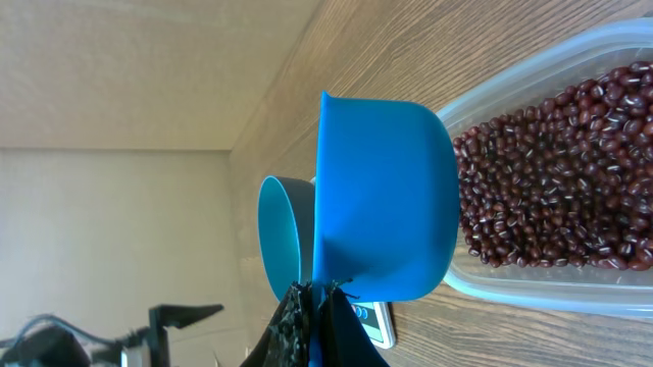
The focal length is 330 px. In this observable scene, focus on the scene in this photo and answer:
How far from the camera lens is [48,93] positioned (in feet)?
2.01

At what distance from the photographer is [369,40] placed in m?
0.39

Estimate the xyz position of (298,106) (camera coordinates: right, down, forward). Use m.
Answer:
(-0.045, -0.135, 0.591)

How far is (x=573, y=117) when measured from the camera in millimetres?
167

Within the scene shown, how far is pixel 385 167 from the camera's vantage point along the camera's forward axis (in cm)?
9.5

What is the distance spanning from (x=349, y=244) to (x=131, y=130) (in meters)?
0.90

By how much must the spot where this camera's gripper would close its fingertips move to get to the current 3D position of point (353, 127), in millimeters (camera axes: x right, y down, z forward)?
(9, -51, 5)

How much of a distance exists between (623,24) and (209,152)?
112.4 centimetres

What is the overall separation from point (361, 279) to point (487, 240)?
0.15 metres

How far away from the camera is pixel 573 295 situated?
156mm

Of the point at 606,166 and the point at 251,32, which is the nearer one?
the point at 606,166

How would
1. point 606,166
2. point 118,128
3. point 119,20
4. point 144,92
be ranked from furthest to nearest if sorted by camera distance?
point 118,128 → point 144,92 → point 119,20 → point 606,166

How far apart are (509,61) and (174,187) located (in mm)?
1035

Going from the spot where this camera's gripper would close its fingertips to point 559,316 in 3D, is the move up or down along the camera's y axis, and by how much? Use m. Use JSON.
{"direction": "down", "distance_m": 0.055}

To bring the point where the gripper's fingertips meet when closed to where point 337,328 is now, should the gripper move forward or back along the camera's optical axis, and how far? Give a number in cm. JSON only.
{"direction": "back", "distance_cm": 2.8}

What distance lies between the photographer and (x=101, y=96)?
25.79 inches

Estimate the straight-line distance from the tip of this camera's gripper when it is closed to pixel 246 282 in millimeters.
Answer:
1041

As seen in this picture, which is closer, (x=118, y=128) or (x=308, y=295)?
(x=308, y=295)

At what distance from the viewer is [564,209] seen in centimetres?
18.0

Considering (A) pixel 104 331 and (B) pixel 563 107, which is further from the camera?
(A) pixel 104 331

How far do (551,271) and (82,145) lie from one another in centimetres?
103.5

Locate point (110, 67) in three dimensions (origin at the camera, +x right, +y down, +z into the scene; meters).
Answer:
(-0.370, -0.198, 0.569)

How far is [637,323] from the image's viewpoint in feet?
0.59

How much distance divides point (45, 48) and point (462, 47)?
592mm

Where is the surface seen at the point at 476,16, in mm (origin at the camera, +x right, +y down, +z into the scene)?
(120, -130, 258)

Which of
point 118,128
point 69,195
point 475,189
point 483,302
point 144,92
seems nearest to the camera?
point 475,189

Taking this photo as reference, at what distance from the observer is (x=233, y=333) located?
112.0 centimetres
